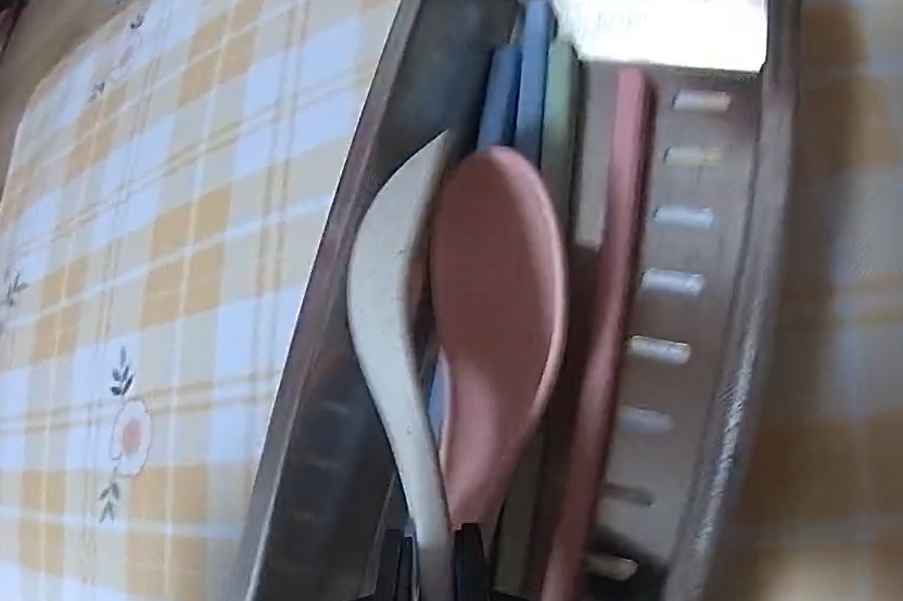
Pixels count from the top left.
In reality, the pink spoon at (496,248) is 2.7 centimetres wide.
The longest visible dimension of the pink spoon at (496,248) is 7.0 centimetres.
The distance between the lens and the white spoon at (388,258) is 13.2 centimetres.
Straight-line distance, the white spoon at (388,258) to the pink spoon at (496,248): 2.3 centimetres.
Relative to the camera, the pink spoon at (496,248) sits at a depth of 13.6 centimetres.
